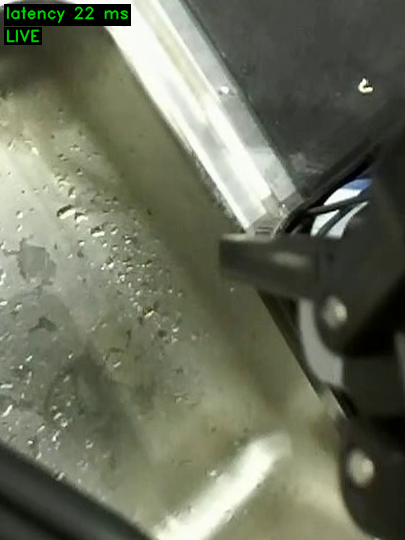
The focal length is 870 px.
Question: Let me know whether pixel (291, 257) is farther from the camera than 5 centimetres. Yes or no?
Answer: yes

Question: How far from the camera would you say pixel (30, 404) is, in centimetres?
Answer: 55.9

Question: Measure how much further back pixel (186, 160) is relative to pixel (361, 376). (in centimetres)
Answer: 33.2

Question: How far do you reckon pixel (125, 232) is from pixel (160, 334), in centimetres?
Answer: 7.6

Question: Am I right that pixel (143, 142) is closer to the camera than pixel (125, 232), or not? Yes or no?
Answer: yes

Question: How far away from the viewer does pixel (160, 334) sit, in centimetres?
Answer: 58.9

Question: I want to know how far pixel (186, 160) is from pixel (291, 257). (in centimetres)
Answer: 32.6

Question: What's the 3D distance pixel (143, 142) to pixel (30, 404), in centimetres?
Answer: 19.1

